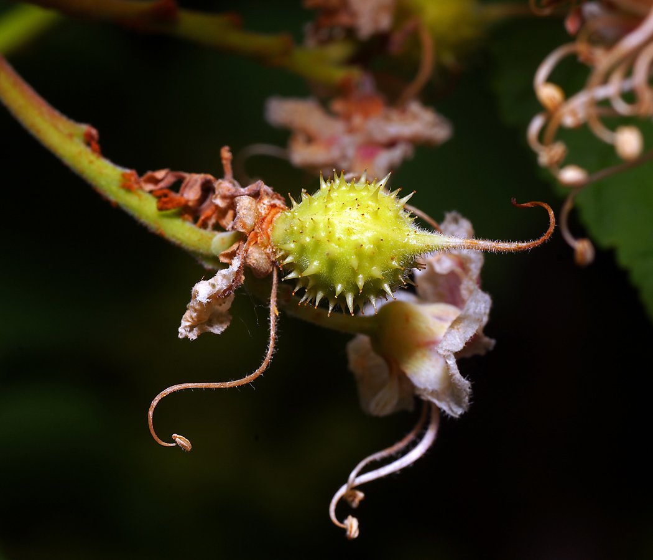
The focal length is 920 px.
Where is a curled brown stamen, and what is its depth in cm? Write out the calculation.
Pixel: (221, 384)
Endpoints: (157, 442), (278, 278)
Size in pixels = sqrt((278 - 157)^2 + (442 - 278)^2) = 204 px
Real size ≈ 1.6 cm
Depth = focal length * real size / size in pixels = 920 * 1.6 / 204 = 7.2 cm
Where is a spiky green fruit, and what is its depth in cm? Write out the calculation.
Pixel: (349, 242)
Endpoints: (275, 247), (446, 238)
Size in pixels = sqrt((446 - 275)^2 + (247 - 238)^2) = 171 px
Real size ≈ 1.2 cm
Depth = focal length * real size / size in pixels = 920 * 1.2 / 171 = 6.5 cm
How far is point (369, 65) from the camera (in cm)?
11.5
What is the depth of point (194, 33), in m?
0.098
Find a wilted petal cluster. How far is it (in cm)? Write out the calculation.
Pixel: (426, 335)
Endpoints: (380, 415), (472, 233)
Size in pixels = sqrt((472 - 380)^2 + (415 - 233)^2) = 204 px
Real size ≈ 1.8 cm
Depth = focal length * real size / size in pixels = 920 * 1.8 / 204 = 8.1 cm
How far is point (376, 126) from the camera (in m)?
0.105
